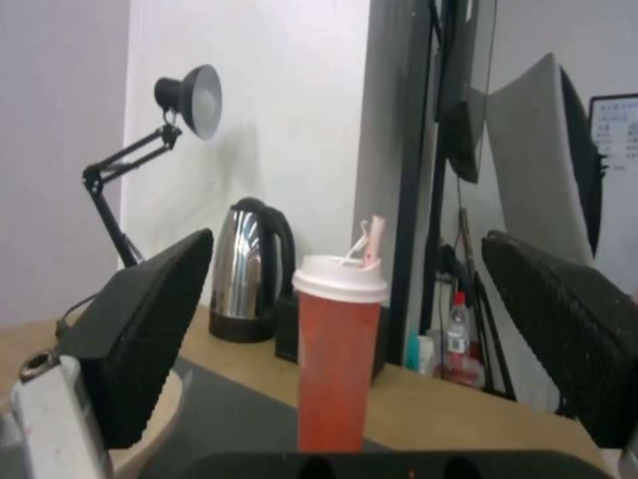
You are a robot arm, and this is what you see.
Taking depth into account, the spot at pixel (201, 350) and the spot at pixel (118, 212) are 68 centimetres apart.
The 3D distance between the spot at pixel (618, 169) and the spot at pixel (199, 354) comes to 230 centimetres.
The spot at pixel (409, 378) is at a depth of 64 centimetres.
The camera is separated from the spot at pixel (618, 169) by 181 centimetres.
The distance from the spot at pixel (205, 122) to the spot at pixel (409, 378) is 60 centimetres.
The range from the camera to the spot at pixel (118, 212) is 109 centimetres.
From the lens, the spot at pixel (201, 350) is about 64 centimetres away.
